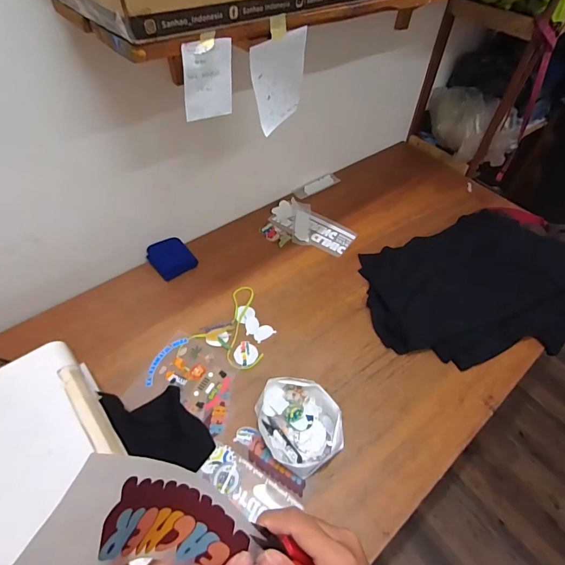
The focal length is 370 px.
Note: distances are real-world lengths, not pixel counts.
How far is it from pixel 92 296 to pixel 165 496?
89.4 centimetres

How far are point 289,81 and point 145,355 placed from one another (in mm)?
691

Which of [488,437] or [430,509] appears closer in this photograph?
[430,509]

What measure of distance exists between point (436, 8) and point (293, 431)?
54.92 inches

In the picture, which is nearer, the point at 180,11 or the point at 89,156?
the point at 180,11

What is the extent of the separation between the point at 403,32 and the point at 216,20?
3.158ft

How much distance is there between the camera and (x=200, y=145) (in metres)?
1.030

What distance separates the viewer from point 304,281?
1074 mm

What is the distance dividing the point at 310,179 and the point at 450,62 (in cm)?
77.2

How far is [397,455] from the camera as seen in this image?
0.797m

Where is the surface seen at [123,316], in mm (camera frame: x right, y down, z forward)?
(-417, 90, 972)

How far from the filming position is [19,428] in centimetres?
62.0

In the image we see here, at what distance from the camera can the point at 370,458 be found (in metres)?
0.790

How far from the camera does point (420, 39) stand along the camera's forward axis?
4.098 ft

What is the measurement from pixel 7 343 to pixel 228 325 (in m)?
0.537

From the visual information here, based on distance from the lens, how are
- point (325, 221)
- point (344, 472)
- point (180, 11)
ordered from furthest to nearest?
point (325, 221) > point (344, 472) > point (180, 11)

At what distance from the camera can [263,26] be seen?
52.8cm

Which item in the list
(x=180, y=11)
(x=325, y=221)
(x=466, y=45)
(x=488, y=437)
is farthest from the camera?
(x=488, y=437)

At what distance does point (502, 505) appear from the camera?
1.454 m

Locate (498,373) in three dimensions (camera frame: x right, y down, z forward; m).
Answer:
(0.550, 0.232, 0.923)

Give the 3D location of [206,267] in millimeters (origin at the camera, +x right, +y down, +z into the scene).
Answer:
(-225, -46, 1087)

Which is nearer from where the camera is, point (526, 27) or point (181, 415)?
point (181, 415)

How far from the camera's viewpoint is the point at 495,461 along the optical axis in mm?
1601
